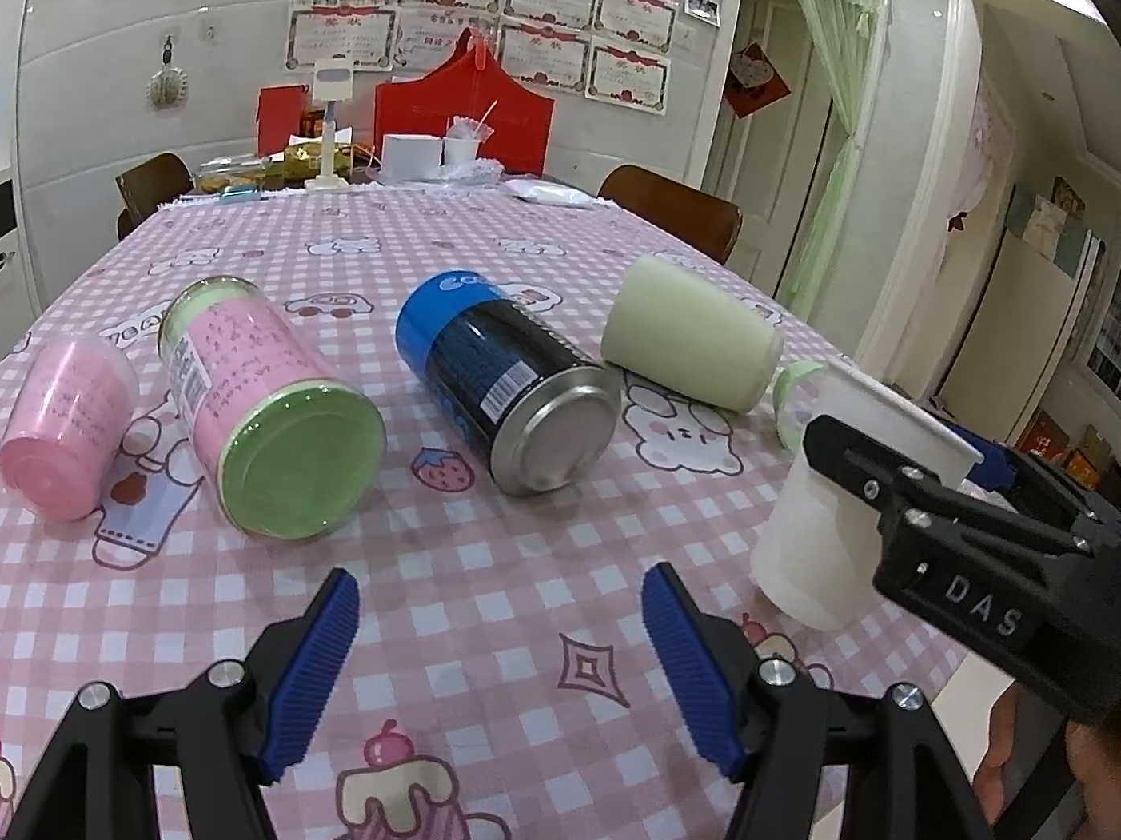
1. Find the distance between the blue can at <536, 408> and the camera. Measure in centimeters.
It's about 18.2 cm away.
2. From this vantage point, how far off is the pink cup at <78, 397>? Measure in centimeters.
That's 15.6 cm.
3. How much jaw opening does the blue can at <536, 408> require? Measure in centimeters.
I'd put it at 6.0 cm.
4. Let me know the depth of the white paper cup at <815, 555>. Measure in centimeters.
Depth: 14.4 cm.
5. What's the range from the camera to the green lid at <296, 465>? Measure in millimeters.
160 mm from the camera.
